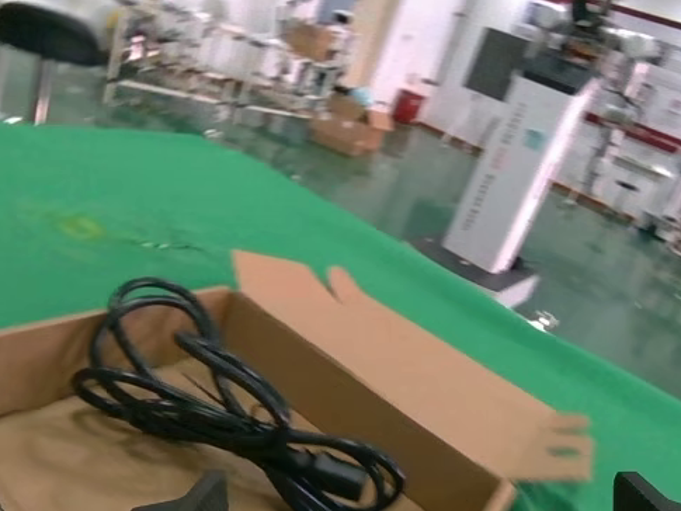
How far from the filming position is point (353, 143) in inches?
206.59

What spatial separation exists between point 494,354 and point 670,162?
19.852 feet

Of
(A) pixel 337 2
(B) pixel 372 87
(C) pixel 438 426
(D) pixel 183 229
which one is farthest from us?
(B) pixel 372 87

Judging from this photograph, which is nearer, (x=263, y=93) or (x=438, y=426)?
(x=438, y=426)

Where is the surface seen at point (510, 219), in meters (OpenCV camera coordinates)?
(0.753, -0.159, 2.395)

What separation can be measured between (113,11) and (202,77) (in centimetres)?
84.3

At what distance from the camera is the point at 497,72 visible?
5.73 metres

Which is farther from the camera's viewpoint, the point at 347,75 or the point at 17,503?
the point at 347,75

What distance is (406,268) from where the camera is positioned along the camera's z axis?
73.5 cm

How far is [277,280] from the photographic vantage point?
0.49 meters

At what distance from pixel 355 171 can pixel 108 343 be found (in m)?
4.37

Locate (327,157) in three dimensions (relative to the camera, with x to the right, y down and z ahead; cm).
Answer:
(-10.4, -83.7, 474.6)

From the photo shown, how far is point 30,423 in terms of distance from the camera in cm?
31.0

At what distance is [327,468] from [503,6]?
7103 mm

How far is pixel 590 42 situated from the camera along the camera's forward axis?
7.383ft

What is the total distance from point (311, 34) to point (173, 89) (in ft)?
4.57

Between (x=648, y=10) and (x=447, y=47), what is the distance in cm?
224.8

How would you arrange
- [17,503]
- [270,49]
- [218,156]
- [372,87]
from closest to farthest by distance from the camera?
[17,503] < [218,156] < [270,49] < [372,87]

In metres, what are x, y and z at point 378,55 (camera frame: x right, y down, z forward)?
(0.434, -2.276, 6.235)

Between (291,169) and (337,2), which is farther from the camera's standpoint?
(337,2)

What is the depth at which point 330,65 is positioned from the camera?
5.46 meters

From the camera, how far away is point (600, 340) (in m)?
2.91

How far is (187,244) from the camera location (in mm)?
586
